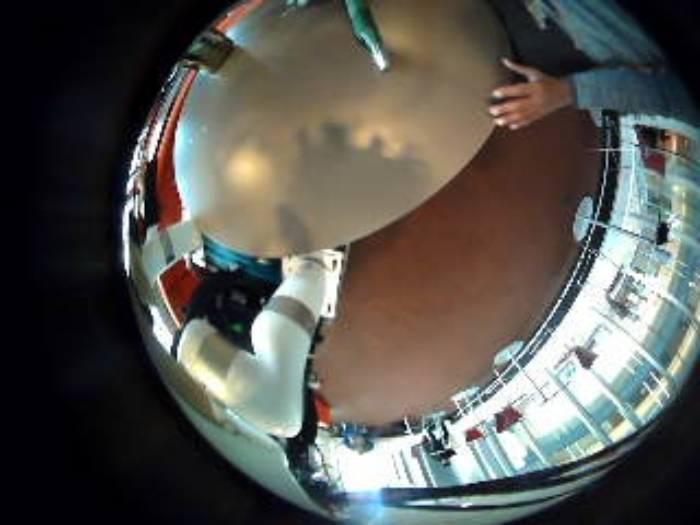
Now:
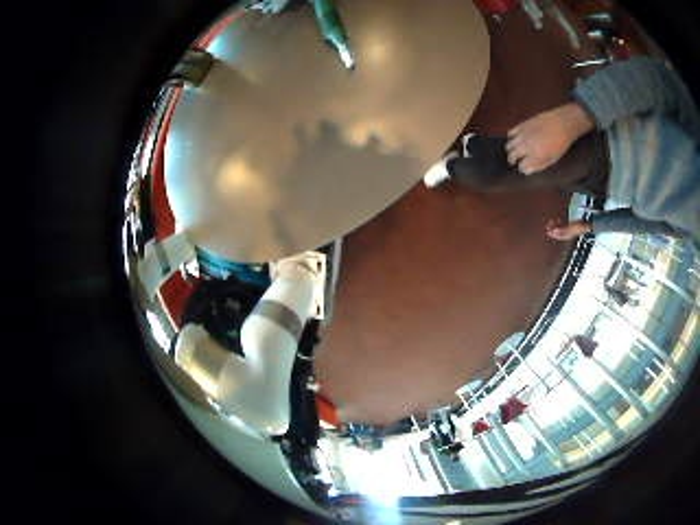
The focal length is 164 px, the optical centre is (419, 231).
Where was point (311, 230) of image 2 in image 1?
[334, 228]
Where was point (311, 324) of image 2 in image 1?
[319, 323]
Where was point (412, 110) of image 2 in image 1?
[440, 118]
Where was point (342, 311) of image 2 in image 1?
[344, 311]
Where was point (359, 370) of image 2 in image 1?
[357, 371]
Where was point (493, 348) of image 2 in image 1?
[492, 356]
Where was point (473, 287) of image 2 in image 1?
[476, 294]
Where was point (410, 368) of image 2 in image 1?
[407, 372]
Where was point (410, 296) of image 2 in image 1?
[413, 299]
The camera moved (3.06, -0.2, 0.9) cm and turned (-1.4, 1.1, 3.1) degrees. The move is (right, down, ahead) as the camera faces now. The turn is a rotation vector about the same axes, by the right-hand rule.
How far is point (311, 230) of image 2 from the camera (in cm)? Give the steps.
Match in image 1: (334, 228)
Lens distortion: too large to triangulate
Depth by eye ≈ 23.3 cm
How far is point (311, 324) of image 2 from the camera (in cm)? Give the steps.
Match in image 1: (319, 323)
Lens distortion: too large to triangulate
Depth by eye ≈ 39.0 cm
